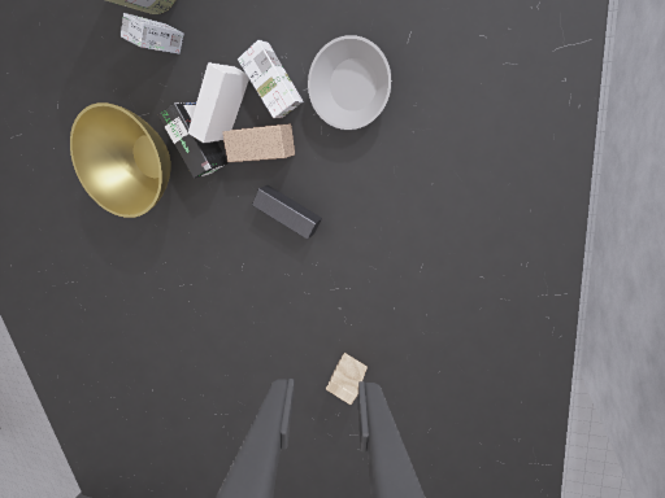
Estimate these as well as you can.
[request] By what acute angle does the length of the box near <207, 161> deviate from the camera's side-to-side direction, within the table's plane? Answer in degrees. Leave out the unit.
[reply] 62
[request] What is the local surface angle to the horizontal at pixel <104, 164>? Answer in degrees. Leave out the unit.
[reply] 56
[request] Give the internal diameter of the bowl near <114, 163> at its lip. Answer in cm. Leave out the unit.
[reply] 12.7
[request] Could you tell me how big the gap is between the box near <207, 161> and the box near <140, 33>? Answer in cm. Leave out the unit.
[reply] 5.4
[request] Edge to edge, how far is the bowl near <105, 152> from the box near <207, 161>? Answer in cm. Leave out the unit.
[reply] 1.3
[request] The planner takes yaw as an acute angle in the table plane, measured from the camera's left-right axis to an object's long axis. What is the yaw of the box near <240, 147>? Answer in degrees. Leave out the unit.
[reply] 6
